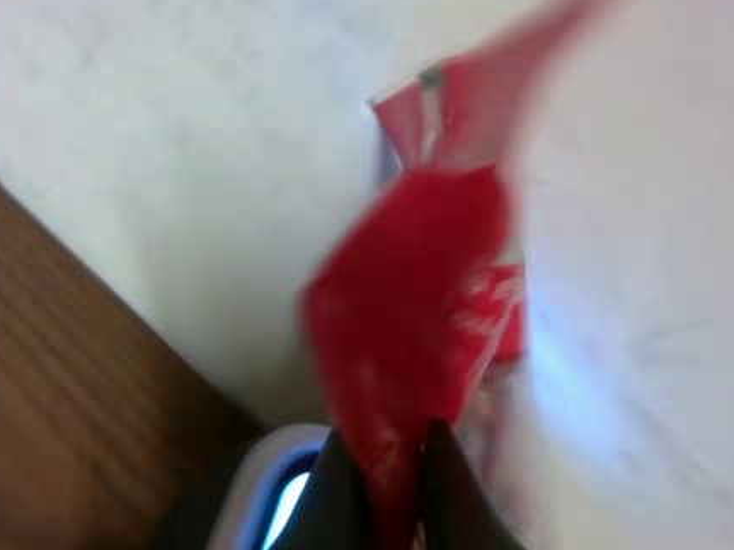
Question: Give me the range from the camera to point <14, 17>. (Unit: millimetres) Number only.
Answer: 190

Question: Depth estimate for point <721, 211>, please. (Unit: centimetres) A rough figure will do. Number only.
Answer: 15

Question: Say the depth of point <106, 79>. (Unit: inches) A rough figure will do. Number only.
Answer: 7

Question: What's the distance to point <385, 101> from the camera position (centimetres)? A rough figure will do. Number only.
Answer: 16

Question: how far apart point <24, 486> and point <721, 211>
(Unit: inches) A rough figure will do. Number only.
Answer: 9

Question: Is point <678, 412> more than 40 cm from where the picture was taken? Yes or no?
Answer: no

